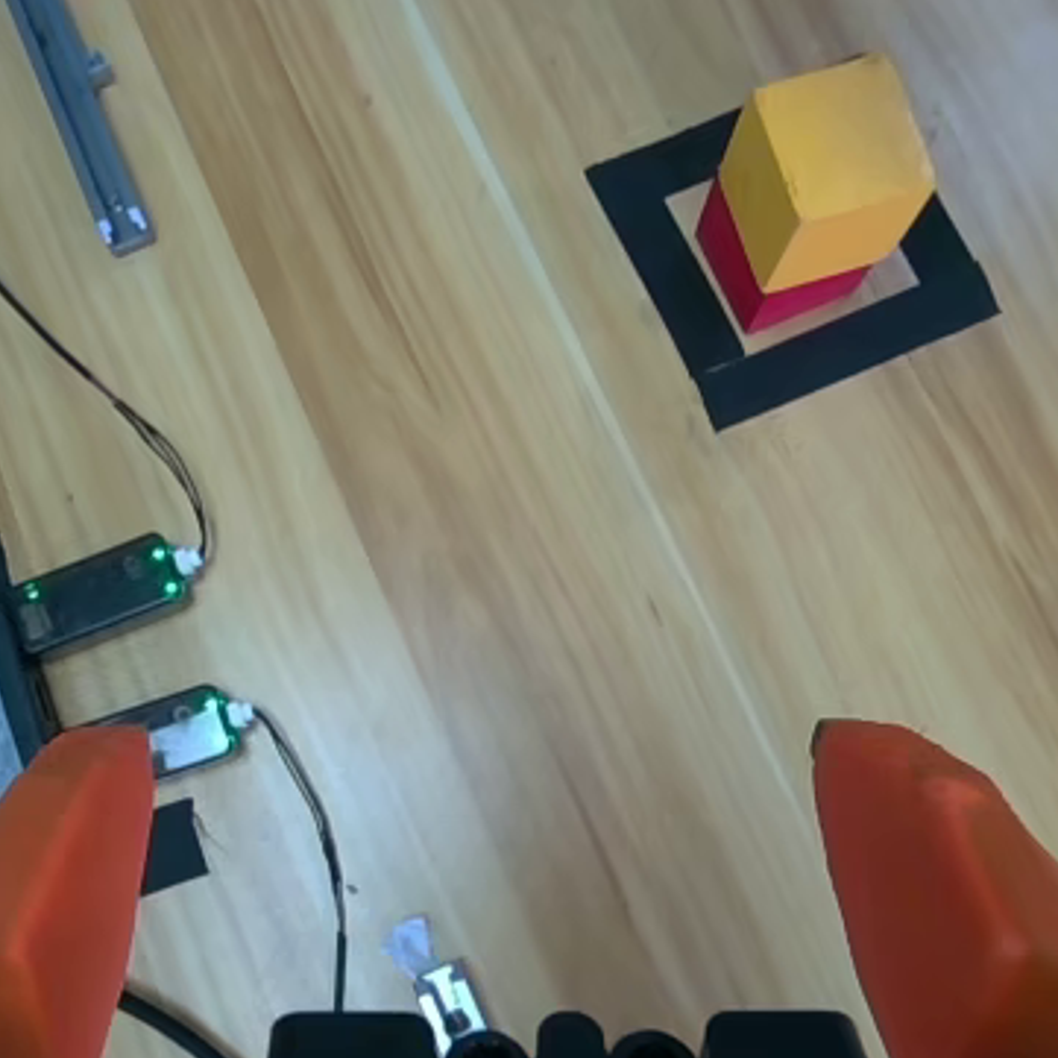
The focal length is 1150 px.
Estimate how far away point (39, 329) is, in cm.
38.6
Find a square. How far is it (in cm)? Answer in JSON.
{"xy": [951, 294], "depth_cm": 37.4}
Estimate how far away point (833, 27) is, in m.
0.388
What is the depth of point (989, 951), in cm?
10.3
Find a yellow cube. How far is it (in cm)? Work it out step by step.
Location: (827, 174)
Endpoints: (795, 80), (858, 269)
Size in pixels = sqrt((858 - 795)**2 + (269 - 80)**2) = 199 px
Actual size ~ 5.6 cm
Depth = focal length * actual size / size in pixels = 1150 * 5.6 / 199 = 32.4 cm
